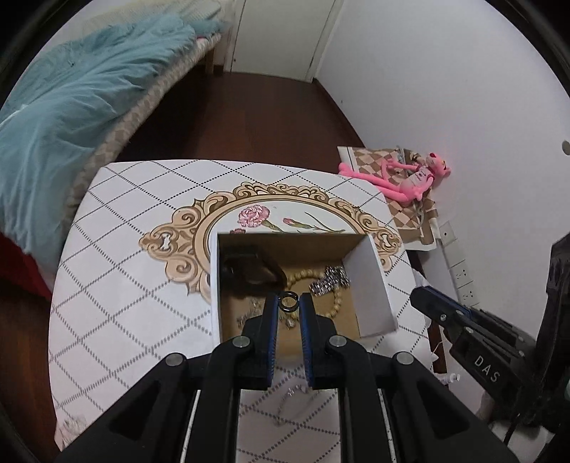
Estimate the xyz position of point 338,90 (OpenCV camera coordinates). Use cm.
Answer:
(43.6, -126.7, 147.7)

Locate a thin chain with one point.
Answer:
(289, 402)

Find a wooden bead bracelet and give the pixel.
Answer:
(306, 276)

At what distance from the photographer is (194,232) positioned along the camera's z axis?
0.274m

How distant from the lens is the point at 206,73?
1.558m

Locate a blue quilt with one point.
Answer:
(89, 107)

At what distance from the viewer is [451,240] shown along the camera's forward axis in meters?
0.693

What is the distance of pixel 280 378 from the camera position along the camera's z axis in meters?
0.211

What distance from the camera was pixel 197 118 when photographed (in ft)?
3.707

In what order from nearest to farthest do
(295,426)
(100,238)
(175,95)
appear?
1. (295,426)
2. (100,238)
3. (175,95)

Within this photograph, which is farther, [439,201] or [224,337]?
[439,201]

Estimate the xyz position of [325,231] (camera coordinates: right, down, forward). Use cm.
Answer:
(5.9, -1.6, 33.0)

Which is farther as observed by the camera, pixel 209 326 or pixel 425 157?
pixel 425 157

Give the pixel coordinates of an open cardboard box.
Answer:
[371, 285]

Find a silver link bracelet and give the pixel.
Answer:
[330, 280]

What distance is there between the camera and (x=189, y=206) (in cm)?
29.1

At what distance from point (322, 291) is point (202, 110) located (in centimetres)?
145.1

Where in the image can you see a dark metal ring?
(289, 300)

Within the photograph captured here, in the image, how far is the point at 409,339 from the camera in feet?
0.889

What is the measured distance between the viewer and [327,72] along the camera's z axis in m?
1.608

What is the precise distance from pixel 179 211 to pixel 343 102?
5.497 feet

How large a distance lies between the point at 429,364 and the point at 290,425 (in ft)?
0.781

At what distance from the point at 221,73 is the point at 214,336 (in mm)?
2341
